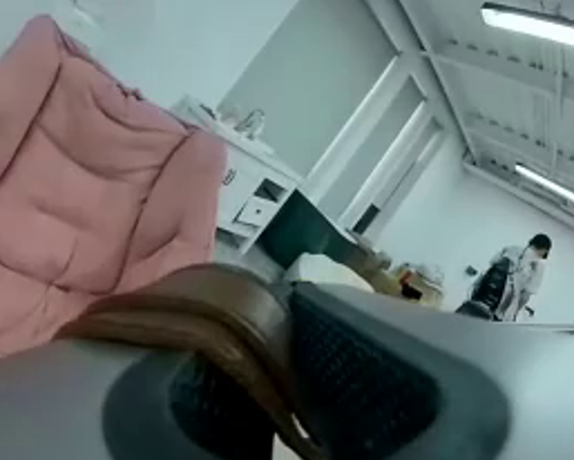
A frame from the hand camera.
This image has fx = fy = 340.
Is it more than 0.3 m from the camera to the chair at (5, 226)? (Y/N)
Y
Which one is more distant from the lens: point (39, 72) or point (226, 101)?
Looks like point (226, 101).
Please report the distance between the lens and point (539, 193).
Looks like 4.10 m.
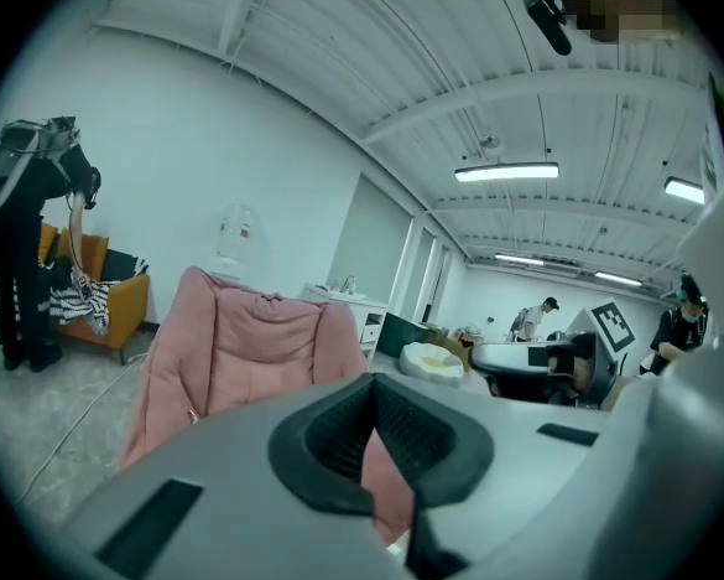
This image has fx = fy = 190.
Is it more than 0.6 m from the camera to point (212, 257)? (Y/N)
Y
Which one is more distant from the lens: point (296, 294) or point (530, 221)?
Looks like point (530, 221).
Please report the distance between the lens and point (285, 176).
Looks like 1.67 m.
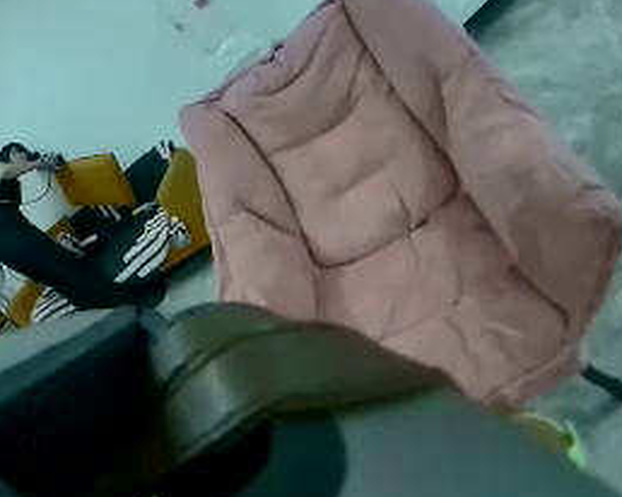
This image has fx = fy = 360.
Is it more than 1.4 m from the camera to the chair at (411, 191)? (Y/N)
N
Which one is more distant from the lens: point (56, 6) or point (437, 276)?
Looks like point (56, 6).
Please report the distance between the lens and point (112, 208).
Looks like 2.09 m.
